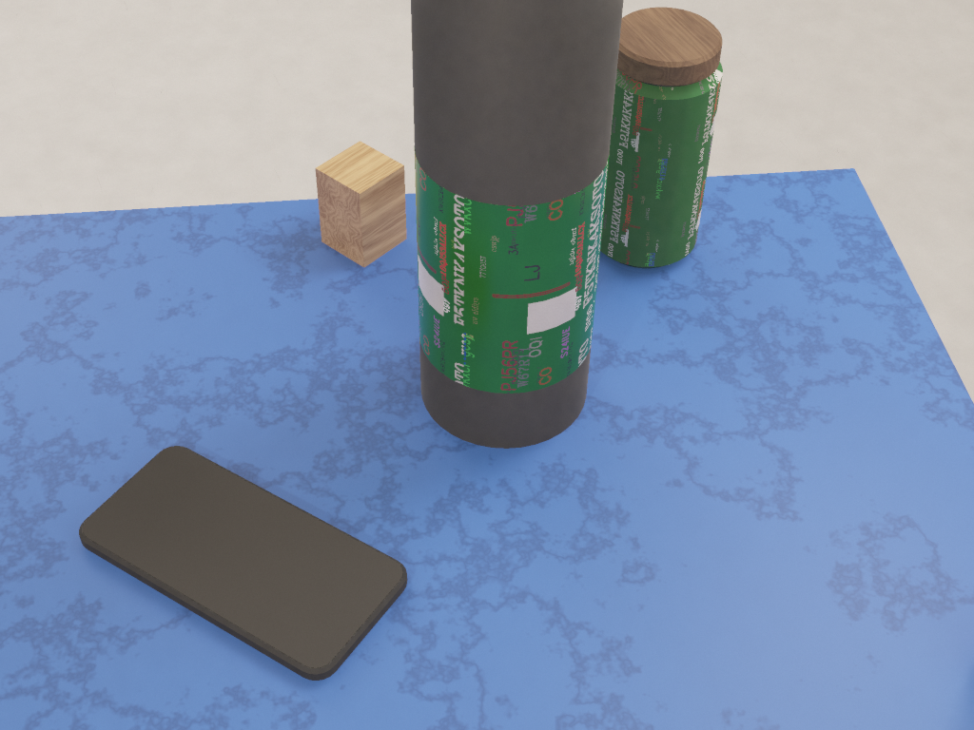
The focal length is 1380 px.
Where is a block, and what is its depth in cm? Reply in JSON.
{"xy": [361, 203], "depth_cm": 77.0}
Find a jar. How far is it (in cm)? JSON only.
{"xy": [660, 135], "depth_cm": 73.3}
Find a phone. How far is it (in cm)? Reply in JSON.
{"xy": [245, 561], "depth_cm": 63.9}
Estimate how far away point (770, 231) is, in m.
0.83
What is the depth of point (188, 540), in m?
0.65
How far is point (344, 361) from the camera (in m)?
0.75
